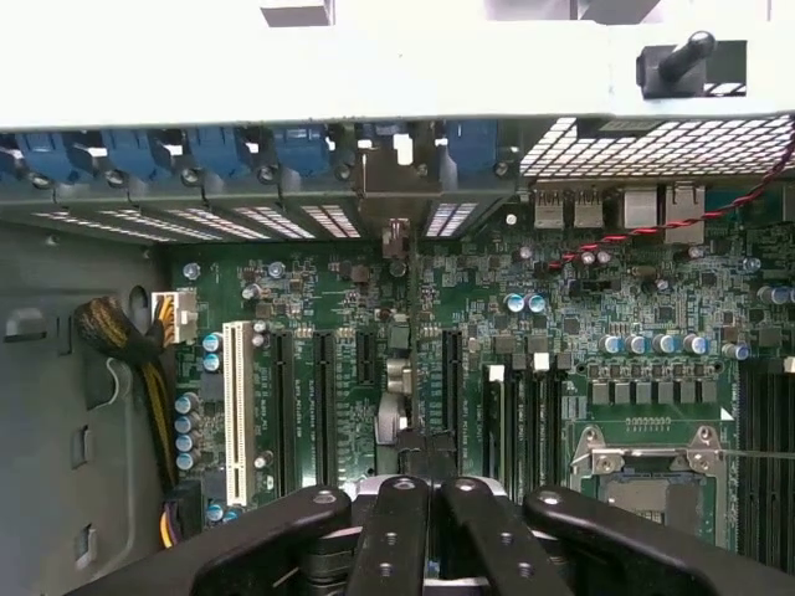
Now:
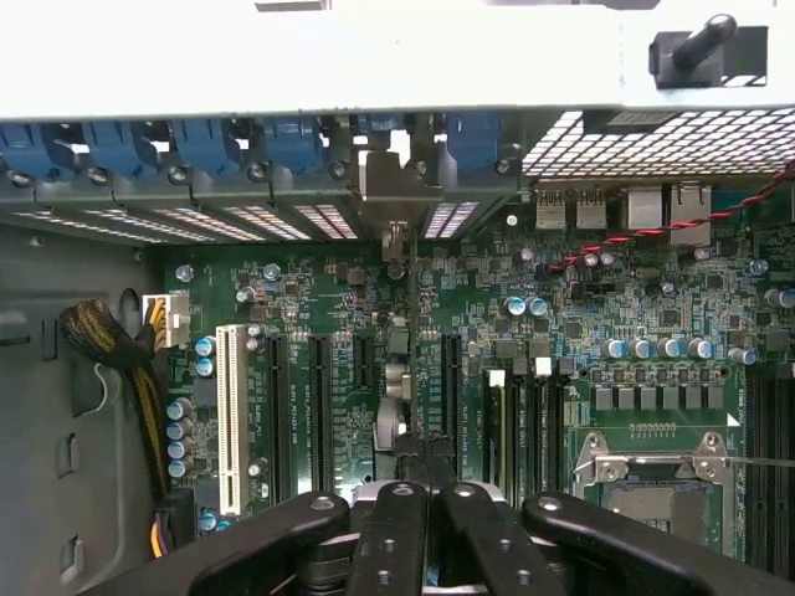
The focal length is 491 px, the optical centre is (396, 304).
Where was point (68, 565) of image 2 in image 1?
[83, 552]
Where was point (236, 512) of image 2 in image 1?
[243, 503]
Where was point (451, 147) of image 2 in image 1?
[451, 150]
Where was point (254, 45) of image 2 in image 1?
[267, 58]
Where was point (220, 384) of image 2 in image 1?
[227, 379]
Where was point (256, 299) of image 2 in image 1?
[261, 296]
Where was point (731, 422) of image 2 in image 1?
[724, 416]
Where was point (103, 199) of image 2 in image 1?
[119, 200]
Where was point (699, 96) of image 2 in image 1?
[684, 105]
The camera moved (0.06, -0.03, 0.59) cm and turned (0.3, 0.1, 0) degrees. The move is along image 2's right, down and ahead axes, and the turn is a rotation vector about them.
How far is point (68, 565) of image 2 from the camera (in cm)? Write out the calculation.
Match in image 1: (83, 552)
Lens distortion: small
Without the rotation = (83, 552) rotated by (-0.3, -0.1, 0) degrees = (81, 556)
Disparity in x = 81 - 68 = 13 px
Pixels from centre = 81 - 396 = -315 px
Depth = (focal length × move right - pixels from centre × move ahead) / disparity = (491 × 0.06 - (-315) × 0.59) / 13 = (29.46 - (-185.85)) / 13 = 215.31 / 13 = 16.6 cm
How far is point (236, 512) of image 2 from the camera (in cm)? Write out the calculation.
Match in image 1: (243, 503)
Lens distortion: small
Without the rotation = (243, 503) rotated by (-0.3, -0.1, 0) degrees = (242, 506)
Disparity in x = 242 - 236 = 6 px, too small to triangulate
Estimated depth ≈ 22.1 cm
